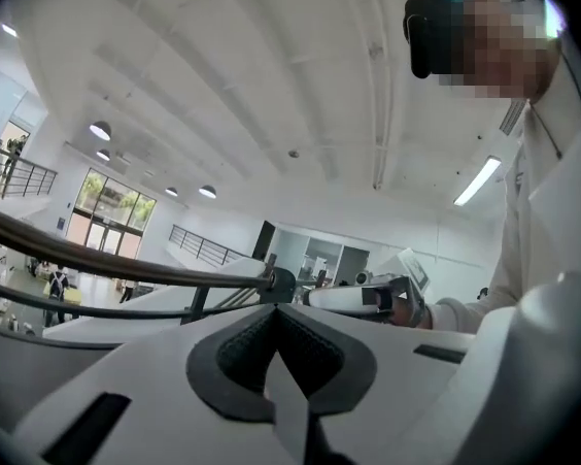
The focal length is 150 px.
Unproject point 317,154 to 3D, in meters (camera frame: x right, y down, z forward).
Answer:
(0.529, -1.445, 2.673)

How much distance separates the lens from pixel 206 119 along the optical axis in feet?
8.435

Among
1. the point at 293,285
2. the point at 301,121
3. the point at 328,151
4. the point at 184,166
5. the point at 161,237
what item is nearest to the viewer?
the point at 293,285

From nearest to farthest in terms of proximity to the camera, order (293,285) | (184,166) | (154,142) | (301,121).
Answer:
1. (293,285)
2. (301,121)
3. (154,142)
4. (184,166)

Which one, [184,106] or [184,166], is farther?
[184,166]

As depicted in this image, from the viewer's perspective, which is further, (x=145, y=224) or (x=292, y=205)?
(x=145, y=224)

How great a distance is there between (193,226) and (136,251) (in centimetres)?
272.2

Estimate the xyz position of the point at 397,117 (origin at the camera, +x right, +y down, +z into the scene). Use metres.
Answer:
(1.301, -1.327, 1.391)

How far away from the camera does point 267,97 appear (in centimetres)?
195.6

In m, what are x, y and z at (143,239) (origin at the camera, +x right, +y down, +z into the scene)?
(-5.679, 0.366, 4.514)

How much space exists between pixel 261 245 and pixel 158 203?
4743 millimetres

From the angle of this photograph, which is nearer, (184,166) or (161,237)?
(184,166)

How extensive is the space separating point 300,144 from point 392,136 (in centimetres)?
173.2

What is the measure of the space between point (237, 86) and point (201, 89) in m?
0.749

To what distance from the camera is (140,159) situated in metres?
3.394

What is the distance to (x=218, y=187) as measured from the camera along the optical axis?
5.044 meters

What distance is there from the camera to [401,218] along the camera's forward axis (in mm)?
2630

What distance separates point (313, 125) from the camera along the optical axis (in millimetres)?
2188

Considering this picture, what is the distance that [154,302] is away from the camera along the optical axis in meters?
1.503

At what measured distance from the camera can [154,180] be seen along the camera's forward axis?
14.097 ft

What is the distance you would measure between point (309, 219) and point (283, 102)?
2.312 m

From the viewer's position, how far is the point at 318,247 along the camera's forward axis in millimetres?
4700

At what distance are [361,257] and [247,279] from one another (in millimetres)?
3979
